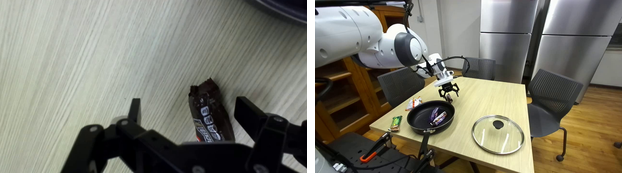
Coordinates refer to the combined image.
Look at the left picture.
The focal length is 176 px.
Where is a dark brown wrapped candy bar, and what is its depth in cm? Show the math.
Position in the image: (210, 117)
Opposite edges: (192, 118), (225, 108)
Apparent size = √((225 - 192)² + (118 - 108)²) = 34 px
Actual size ≈ 3.3 cm
Depth = focal length · actual size / apparent size = 176 · 3.3 / 34 = 17.1 cm
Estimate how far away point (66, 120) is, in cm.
24.6
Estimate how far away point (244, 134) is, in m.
0.18
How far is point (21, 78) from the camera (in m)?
0.27
